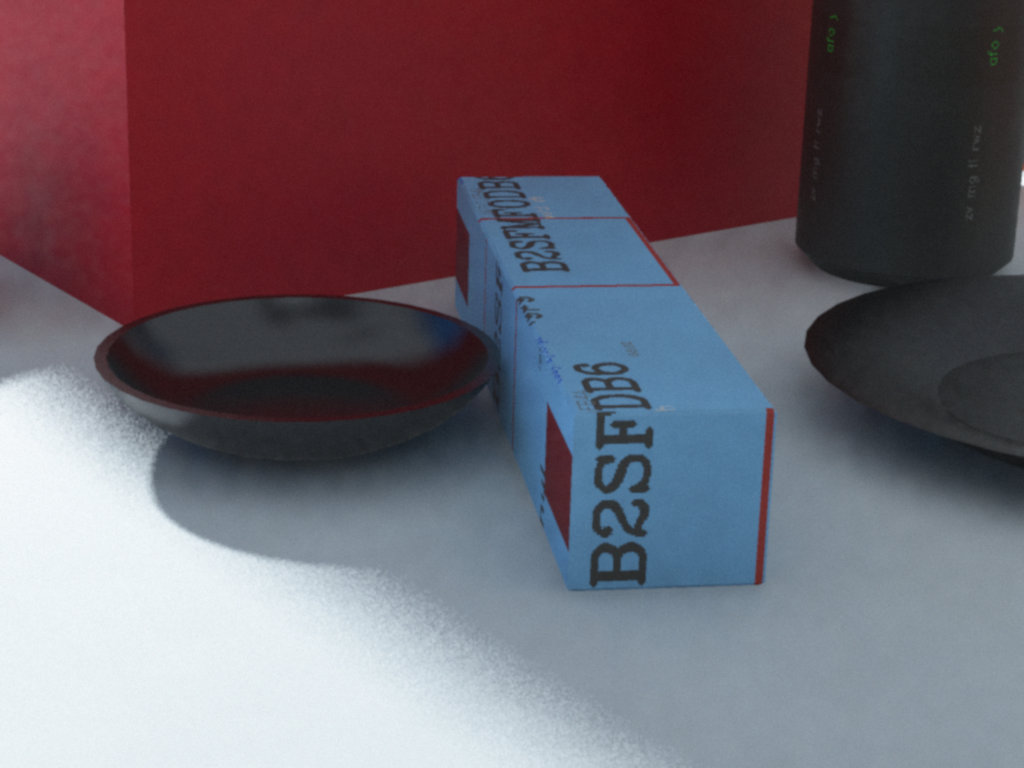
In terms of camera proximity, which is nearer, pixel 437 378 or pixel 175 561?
pixel 175 561

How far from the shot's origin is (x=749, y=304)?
2.083ft

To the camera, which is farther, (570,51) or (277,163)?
(570,51)

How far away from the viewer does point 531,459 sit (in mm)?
483

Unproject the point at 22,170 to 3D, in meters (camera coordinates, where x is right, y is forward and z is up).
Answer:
(-0.145, 0.637, 0.063)

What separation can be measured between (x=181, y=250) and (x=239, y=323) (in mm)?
48

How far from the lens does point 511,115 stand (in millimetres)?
650

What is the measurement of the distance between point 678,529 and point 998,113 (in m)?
0.252

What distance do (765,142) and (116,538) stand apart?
0.328m

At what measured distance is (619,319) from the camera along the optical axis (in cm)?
48.6

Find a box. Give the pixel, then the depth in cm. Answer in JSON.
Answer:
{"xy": [613, 390], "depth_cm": 44.0}

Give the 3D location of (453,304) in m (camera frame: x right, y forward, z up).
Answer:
(-0.017, 0.627, 0.023)

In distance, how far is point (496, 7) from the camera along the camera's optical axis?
0.635 metres

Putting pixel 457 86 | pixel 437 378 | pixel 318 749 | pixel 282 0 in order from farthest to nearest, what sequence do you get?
pixel 457 86
pixel 282 0
pixel 437 378
pixel 318 749

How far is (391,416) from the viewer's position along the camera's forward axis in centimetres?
48.1

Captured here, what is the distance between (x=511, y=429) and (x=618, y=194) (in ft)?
0.615

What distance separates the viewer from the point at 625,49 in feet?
2.193

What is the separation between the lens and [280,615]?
0.425 metres
